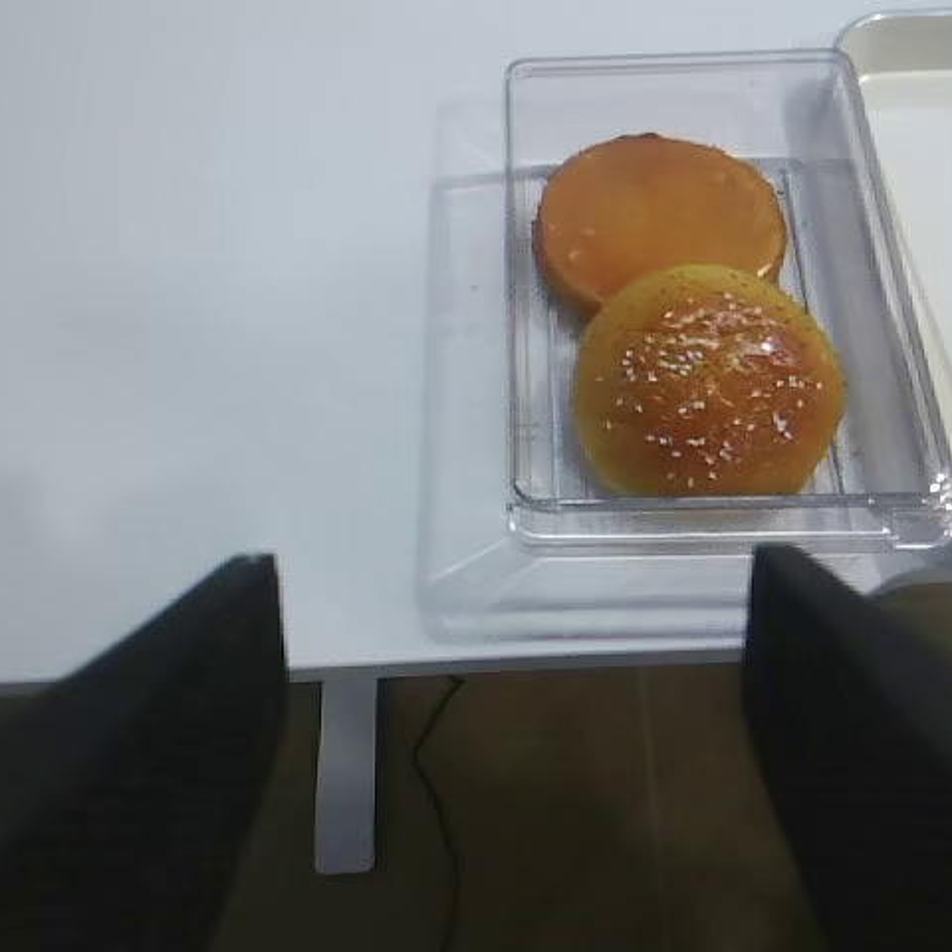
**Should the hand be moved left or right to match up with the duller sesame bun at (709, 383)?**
right

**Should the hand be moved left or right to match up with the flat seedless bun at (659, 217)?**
right

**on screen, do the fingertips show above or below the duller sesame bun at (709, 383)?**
Below

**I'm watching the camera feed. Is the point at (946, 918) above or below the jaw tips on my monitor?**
Below

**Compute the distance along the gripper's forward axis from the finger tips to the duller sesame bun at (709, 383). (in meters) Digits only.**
0.18

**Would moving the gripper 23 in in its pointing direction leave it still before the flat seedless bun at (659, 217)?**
No

